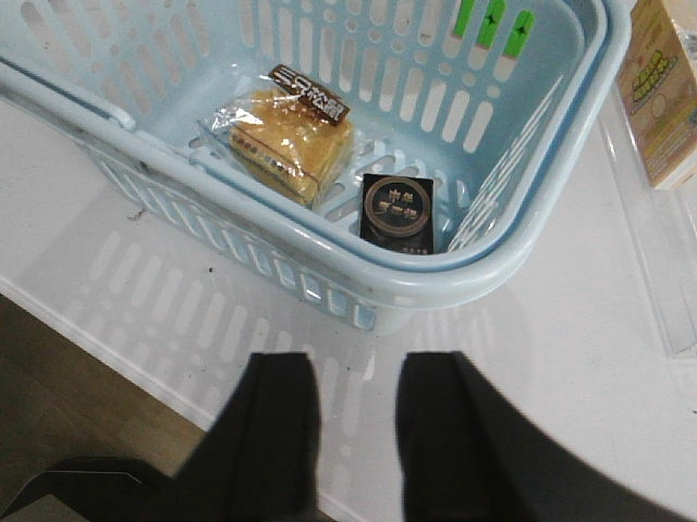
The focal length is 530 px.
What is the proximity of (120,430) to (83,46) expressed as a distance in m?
0.884

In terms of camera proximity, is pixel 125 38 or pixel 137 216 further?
pixel 137 216

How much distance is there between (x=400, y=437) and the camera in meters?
0.101

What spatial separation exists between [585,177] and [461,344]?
19.0 centimetres

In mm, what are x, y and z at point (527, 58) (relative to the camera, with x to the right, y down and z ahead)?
(114, -119, 336)

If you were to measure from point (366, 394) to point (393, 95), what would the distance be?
0.230m

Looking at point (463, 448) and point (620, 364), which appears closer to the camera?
point (463, 448)

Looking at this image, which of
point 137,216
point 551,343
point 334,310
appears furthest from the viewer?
point 137,216

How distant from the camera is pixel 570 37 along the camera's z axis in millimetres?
300

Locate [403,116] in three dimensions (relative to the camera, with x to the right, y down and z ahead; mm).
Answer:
(48, -107, 438)

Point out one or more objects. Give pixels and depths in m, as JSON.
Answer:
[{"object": "carton", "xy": [662, 92], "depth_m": 0.431}, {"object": "bread", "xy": [286, 136], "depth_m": 0.399}, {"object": "tissue", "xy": [399, 211], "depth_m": 0.396}]

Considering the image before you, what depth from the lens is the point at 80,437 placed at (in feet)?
3.391

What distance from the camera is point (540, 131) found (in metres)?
0.258

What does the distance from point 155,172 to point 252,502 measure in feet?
0.613

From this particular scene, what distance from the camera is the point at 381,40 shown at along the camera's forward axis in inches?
15.36

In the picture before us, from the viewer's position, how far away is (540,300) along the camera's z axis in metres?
0.409

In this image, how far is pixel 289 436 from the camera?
0.283 ft

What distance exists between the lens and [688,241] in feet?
1.433
